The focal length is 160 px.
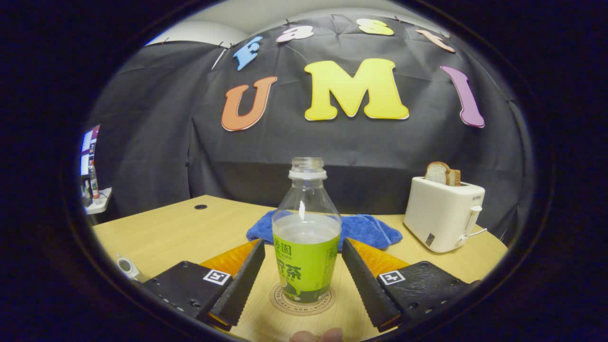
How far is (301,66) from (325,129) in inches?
14.49

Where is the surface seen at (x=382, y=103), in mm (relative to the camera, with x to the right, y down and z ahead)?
(241, -253, 386)

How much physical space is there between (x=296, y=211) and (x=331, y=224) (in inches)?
1.19

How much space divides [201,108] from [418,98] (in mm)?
1120

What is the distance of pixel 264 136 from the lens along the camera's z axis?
53.9cm

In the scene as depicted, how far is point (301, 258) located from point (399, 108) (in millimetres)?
500

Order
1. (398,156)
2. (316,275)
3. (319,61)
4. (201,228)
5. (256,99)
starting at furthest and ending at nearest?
(256,99) → (319,61) → (398,156) → (201,228) → (316,275)

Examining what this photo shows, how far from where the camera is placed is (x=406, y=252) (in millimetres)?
226

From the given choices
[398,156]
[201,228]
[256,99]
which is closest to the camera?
[201,228]

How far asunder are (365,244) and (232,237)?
1.008ft

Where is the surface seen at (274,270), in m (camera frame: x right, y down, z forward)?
(-0.052, 0.183, 0.206)

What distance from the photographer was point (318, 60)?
1.502 ft

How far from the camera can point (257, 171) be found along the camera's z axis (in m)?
0.55

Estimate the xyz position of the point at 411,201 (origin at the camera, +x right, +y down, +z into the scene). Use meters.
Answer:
(0.286, 0.082, 0.332)

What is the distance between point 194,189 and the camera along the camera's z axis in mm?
704

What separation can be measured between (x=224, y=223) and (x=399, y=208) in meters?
0.54

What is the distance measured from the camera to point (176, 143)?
24.22 inches

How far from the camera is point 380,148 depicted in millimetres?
401

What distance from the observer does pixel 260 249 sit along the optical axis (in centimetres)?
12.4

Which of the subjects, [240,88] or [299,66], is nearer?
[299,66]

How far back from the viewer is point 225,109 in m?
0.63

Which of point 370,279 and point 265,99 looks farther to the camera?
point 265,99

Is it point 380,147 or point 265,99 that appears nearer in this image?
point 380,147
